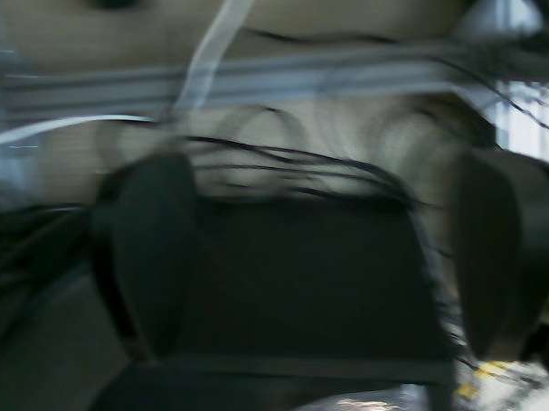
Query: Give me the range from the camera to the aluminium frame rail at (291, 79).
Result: About 767 millimetres.
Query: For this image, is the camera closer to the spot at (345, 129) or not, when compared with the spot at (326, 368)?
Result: No.
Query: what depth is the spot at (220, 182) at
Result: About 836 millimetres.
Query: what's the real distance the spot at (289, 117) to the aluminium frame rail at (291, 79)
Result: About 59 millimetres.
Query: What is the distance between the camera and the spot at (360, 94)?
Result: About 748 millimetres.
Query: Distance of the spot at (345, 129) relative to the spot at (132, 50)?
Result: About 356 millimetres.
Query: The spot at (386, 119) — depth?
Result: About 749 millimetres.
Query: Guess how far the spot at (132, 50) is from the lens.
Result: About 809 millimetres.
